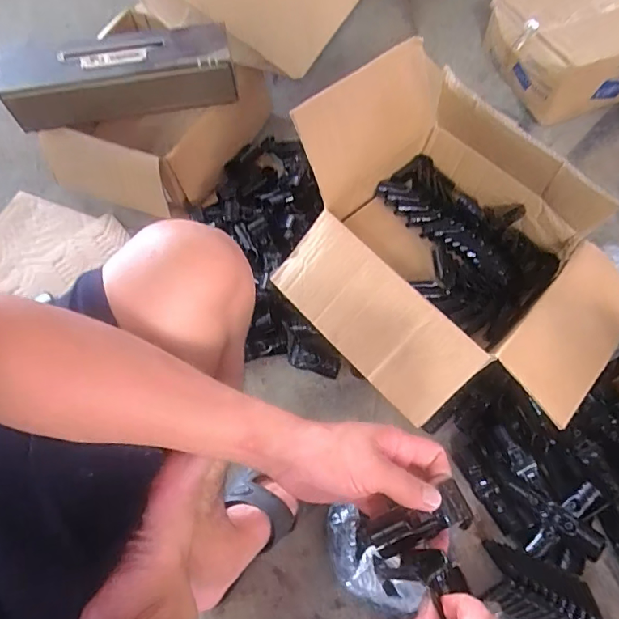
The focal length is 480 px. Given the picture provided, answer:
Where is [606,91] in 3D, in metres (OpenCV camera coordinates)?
(0.628, -0.462, 0.997)

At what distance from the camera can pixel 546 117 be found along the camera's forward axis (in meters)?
1.015

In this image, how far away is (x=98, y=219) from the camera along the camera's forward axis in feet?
3.138

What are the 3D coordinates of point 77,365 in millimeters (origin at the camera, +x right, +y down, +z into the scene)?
(-165, 40, 346)

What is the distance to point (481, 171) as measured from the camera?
801 millimetres

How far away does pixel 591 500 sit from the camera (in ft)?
2.116

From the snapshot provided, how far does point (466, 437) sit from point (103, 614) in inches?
21.13

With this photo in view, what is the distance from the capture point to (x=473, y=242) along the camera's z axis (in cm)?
77.7

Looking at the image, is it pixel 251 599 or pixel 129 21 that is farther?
pixel 129 21

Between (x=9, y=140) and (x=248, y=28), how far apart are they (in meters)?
0.566

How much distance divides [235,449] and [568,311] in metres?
0.518

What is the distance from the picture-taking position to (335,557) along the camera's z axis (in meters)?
0.633

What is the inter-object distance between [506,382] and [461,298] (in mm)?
147

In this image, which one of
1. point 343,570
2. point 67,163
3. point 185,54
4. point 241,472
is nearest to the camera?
point 343,570

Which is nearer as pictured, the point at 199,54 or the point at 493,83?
the point at 199,54

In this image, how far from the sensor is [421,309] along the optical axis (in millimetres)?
641

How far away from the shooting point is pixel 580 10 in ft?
3.247

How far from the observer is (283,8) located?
0.979 m

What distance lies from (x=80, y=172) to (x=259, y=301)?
0.469 meters

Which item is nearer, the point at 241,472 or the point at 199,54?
the point at 241,472

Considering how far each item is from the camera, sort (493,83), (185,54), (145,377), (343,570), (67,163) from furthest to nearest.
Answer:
(493,83) > (67,163) > (185,54) > (343,570) > (145,377)

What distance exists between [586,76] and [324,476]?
996 millimetres

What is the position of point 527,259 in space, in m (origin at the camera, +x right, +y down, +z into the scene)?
(0.358, -0.082, 0.777)
